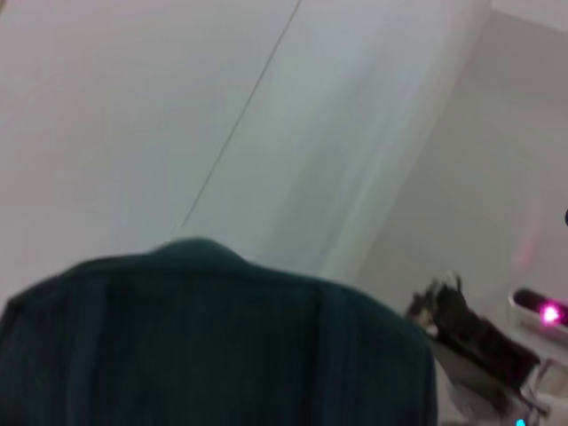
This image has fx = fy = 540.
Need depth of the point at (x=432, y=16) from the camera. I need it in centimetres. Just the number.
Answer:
122.7
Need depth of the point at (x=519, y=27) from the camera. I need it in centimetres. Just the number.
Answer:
161.0
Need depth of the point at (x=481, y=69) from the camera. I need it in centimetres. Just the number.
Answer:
162.4
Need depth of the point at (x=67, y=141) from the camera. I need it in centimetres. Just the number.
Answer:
51.1
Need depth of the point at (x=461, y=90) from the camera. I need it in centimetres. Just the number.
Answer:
163.7
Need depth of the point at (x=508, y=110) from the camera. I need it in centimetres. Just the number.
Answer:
160.1
